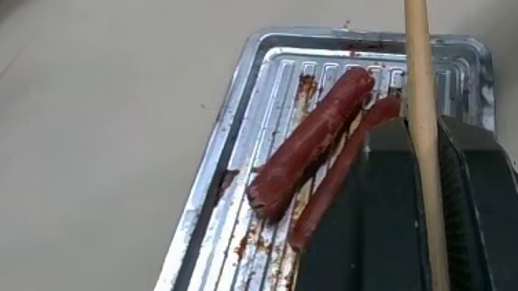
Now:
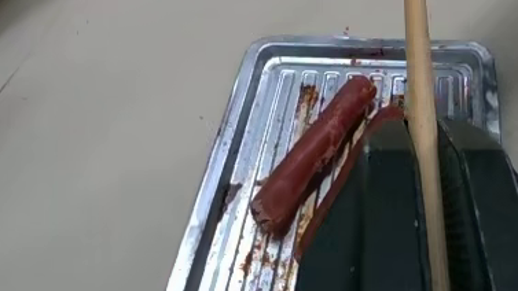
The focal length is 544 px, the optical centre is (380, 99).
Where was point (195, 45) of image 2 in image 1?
[197, 34]
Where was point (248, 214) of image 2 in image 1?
[244, 200]
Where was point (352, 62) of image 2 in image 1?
[351, 54]
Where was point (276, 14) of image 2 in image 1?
[278, 5]
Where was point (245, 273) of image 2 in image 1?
[239, 257]
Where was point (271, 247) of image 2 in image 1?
[266, 232]
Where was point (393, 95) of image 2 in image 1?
[391, 87]
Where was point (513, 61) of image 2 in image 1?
[507, 55]
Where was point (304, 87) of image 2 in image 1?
[303, 76]
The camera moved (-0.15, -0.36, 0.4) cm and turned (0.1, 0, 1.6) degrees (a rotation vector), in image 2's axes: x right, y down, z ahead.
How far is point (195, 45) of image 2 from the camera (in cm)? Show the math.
Match in image 1: (197, 34)
Lens distortion: small
With the camera's turn undone = (197, 34) rotated by (-0.1, 0, -1.6) degrees = (195, 40)
Disparity in y = 40 - 45 = -5 px, too small to triangulate
Estimated depth ≈ 31.8 cm
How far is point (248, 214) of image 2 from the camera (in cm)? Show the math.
Match in image 1: (244, 200)
Lens distortion: small
With the camera's turn undone = (244, 200) rotated by (-0.1, 0, -1.6) degrees = (247, 205)
Disparity in y = 205 - 214 = -9 px, too small to triangulate
Estimated depth ≈ 23.8 cm
